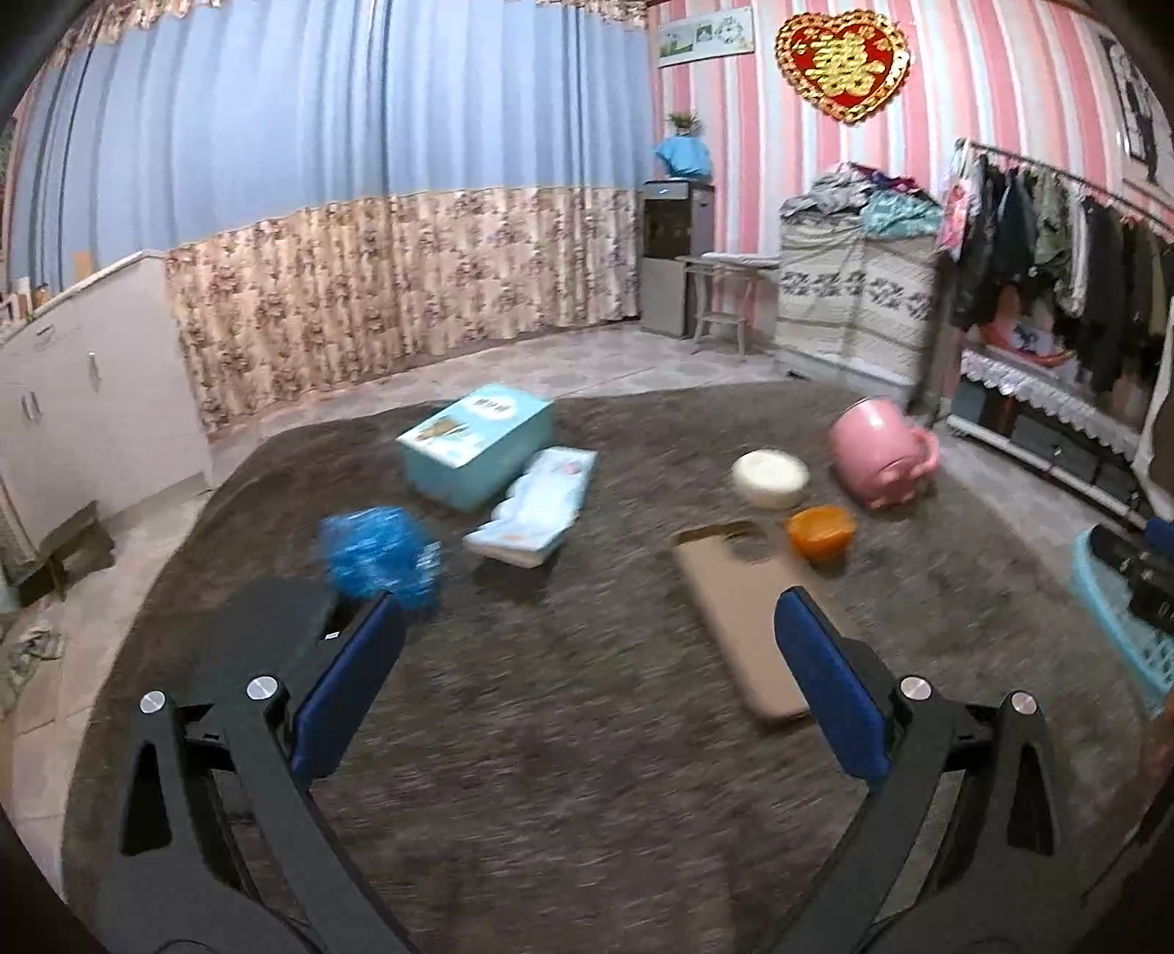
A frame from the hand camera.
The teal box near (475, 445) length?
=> 12.8 centimeters
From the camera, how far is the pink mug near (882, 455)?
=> 29.6 centimeters
